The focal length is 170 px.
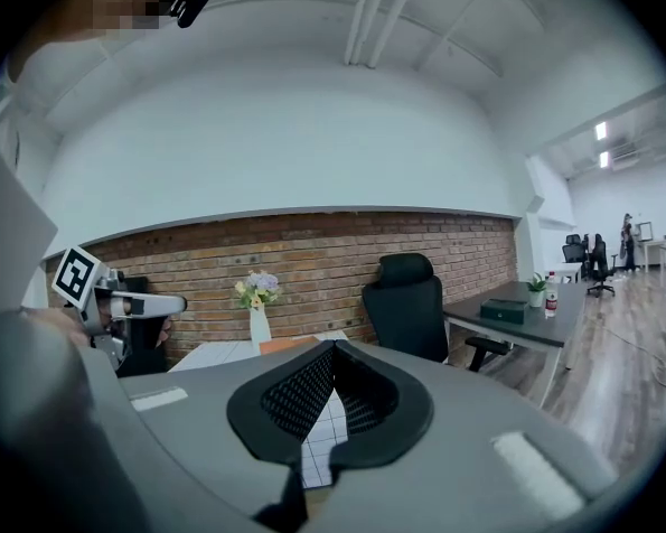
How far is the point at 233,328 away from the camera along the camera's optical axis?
32.80 inches

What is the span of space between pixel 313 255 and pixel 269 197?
14.99 inches

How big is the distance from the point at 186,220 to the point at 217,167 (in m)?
0.32

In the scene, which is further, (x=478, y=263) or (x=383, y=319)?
(x=478, y=263)

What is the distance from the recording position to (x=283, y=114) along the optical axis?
0.76m

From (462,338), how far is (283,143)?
183.9 cm

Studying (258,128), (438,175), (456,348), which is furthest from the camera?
(456,348)

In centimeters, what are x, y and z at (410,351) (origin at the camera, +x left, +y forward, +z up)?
(-41.2, 81.3, -45.6)

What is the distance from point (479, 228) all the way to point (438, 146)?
2.576 ft

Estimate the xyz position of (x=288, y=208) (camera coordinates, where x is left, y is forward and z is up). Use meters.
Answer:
(0.218, 0.780, 0.280)

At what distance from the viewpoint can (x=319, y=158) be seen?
0.80m

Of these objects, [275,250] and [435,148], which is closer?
[275,250]

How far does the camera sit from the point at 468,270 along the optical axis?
1.14m

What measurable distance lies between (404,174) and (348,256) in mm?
612

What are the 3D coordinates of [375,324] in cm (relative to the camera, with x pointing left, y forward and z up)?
(-21.4, 82.0, -29.2)

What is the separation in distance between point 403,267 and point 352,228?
1.185 feet

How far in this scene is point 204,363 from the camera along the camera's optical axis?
1.920 feet

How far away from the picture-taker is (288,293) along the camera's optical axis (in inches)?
35.16

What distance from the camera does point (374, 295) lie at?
2.814 ft

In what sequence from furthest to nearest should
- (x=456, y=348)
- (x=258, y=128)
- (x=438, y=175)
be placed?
(x=456, y=348) > (x=438, y=175) > (x=258, y=128)

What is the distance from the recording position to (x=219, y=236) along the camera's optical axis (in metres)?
0.83

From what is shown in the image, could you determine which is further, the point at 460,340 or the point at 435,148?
the point at 460,340

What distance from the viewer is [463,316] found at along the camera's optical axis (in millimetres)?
833
